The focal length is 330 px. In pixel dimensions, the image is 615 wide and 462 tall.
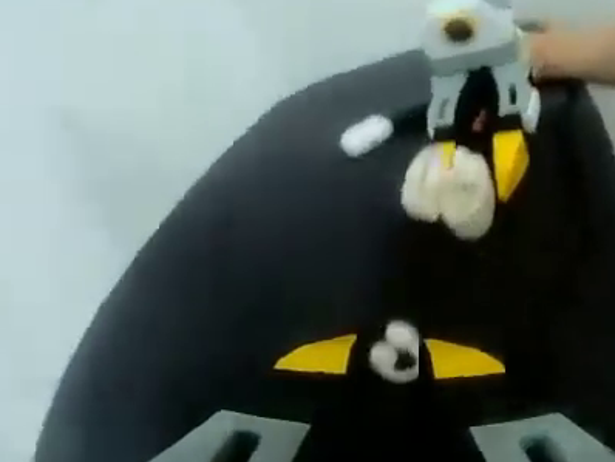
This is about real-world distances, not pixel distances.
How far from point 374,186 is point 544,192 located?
0.152 meters

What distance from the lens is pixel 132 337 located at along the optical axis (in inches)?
14.03

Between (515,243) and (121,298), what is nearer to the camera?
(515,243)

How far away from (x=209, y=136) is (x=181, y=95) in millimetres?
114

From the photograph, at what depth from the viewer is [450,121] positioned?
0.724 feet

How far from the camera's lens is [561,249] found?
14.0 cm

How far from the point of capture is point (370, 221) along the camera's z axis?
0.846 feet

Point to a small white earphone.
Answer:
(394, 351)

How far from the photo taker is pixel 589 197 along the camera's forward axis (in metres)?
0.145

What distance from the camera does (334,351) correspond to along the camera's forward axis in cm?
10.3

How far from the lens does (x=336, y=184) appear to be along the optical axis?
332mm

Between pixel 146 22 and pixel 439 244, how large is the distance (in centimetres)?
70.2

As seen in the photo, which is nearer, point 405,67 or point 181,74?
point 405,67

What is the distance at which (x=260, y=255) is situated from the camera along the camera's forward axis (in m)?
0.314

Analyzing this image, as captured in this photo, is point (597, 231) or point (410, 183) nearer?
point (597, 231)

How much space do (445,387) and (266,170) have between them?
43.8 centimetres

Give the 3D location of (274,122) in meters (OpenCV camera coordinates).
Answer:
(-0.079, -0.230, 0.686)

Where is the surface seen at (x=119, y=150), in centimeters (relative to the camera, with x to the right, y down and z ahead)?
(-37.1, -13.3, 54.2)
